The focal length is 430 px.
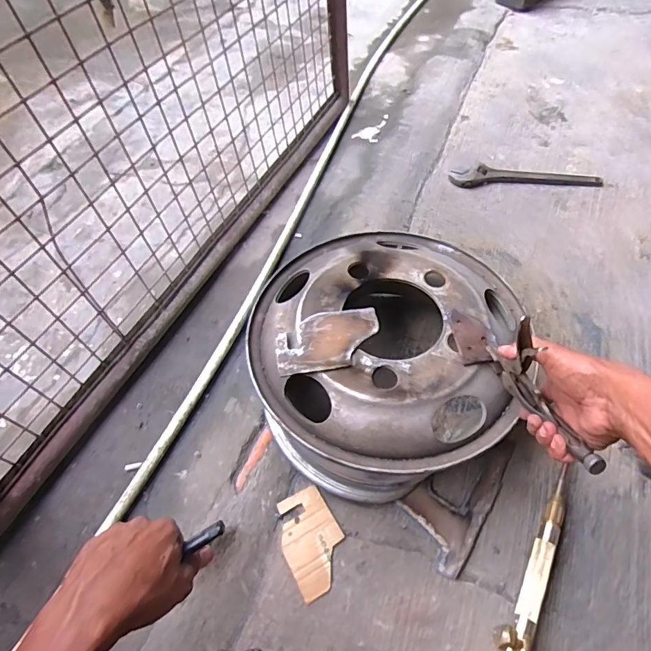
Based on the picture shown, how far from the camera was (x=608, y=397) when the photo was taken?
36.4 cm

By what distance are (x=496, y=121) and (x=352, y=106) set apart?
458mm

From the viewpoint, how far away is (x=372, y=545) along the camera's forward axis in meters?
0.648

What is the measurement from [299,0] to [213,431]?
100.3cm

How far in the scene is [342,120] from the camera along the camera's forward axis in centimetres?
133.9

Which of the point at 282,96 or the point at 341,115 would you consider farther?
the point at 341,115

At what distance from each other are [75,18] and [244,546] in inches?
30.19

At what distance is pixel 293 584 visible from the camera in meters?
0.628

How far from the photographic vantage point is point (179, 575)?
1.183 feet

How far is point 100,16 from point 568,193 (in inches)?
41.51

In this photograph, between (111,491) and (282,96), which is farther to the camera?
(282,96)

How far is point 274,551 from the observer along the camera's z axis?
0.660 m

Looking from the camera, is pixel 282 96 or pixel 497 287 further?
pixel 282 96

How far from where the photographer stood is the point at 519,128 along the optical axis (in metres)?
1.286

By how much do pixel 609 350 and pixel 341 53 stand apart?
109.6 cm

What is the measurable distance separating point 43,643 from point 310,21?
1280 mm

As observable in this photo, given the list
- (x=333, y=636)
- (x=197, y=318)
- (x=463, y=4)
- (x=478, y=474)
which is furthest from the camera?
(x=463, y=4)

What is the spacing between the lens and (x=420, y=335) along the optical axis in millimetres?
873

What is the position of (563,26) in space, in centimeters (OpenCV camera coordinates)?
(93.8, -117.1, 166.2)

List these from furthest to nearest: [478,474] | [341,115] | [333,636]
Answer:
[341,115]
[478,474]
[333,636]

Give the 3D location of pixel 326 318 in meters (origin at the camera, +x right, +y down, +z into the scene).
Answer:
(0.003, -0.009, 0.628)

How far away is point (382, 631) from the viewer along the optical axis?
0.588m

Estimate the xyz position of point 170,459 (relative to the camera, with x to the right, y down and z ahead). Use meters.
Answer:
(-0.268, 0.236, 0.755)
